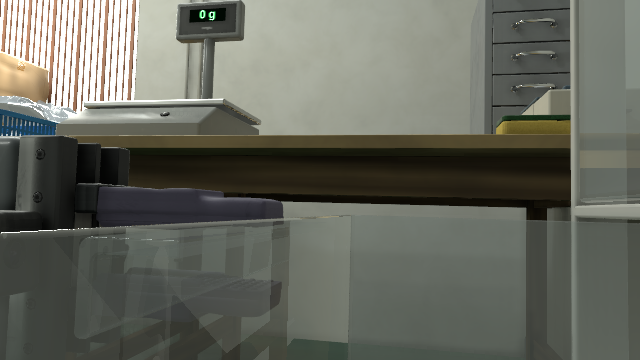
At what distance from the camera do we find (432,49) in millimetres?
2323

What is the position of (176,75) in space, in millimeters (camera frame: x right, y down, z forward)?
(-788, -573, 2592)

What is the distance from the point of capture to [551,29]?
1403 mm

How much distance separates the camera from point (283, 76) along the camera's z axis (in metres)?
2.468

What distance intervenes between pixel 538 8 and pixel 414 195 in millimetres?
994

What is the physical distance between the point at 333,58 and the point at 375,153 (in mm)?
1783

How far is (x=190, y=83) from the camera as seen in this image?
2572mm

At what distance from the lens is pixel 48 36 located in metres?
2.870

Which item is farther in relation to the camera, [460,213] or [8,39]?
[8,39]

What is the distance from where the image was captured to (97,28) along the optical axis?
9.201 ft

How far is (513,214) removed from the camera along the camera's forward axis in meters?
2.199

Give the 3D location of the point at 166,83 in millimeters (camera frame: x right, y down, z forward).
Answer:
(-845, -531, 2601)

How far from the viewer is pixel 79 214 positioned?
0.672ft

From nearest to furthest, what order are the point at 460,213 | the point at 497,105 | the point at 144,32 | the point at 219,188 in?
the point at 219,188, the point at 497,105, the point at 460,213, the point at 144,32

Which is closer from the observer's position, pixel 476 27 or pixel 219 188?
pixel 219 188

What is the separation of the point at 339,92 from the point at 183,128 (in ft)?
5.331

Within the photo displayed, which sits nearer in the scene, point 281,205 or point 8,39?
point 281,205

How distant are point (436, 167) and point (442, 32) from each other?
69.89 inches

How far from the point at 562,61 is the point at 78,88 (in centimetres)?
257.8

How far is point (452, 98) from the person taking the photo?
228.8 centimetres

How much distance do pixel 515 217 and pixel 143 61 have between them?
83.39 inches

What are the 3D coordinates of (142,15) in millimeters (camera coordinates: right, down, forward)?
(-999, -926, 2659)

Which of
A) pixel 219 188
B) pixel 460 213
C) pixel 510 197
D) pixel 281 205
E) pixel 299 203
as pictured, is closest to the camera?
pixel 281 205
